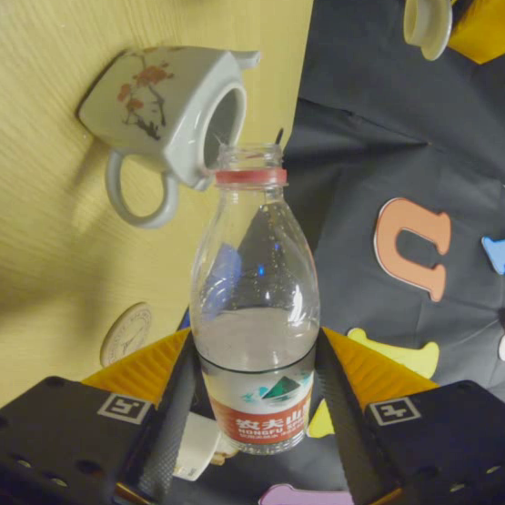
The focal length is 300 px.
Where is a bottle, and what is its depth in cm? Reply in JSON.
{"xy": [254, 271], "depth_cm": 11.2}
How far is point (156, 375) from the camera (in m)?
0.097
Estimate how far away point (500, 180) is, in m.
0.731
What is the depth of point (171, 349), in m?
0.119
